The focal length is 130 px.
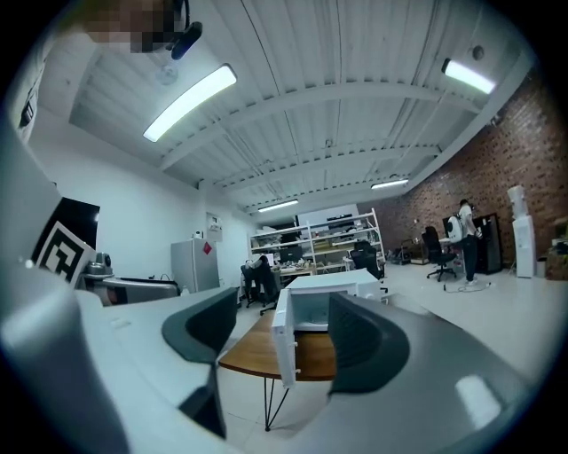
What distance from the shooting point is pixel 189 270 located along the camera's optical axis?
1764mm

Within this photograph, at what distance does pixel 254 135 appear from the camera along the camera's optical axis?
2.144 metres

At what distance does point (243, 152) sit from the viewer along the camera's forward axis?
248.2cm

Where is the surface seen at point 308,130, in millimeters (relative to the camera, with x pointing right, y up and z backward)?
(458, 1735, -2196)

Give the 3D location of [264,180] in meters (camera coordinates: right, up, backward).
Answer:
(-0.504, 1.086, -3.276)

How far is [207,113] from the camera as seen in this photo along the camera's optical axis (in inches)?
61.06

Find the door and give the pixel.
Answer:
[284,342]

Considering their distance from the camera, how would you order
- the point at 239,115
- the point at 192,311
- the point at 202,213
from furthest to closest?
1. the point at 202,213
2. the point at 239,115
3. the point at 192,311

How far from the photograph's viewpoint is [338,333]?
0.066m

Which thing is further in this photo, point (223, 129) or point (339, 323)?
point (223, 129)

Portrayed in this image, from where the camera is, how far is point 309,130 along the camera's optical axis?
2.198 meters

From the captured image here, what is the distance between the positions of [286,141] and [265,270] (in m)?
2.529

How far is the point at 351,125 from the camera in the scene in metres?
2.083

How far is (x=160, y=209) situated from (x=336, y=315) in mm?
3083

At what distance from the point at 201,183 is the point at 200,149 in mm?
1087

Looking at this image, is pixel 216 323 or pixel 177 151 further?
pixel 177 151

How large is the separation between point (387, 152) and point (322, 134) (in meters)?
1.878

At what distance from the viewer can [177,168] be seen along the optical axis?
7.745 ft
